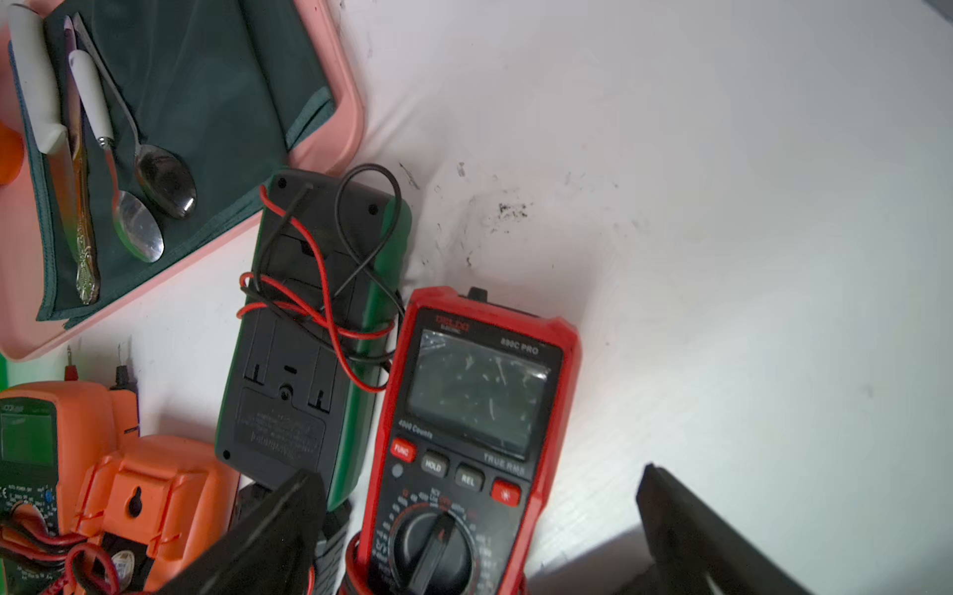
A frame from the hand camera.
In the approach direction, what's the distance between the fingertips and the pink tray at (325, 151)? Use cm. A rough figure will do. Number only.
17
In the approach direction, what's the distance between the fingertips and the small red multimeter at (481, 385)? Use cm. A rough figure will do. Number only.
5
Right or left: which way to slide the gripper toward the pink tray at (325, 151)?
left
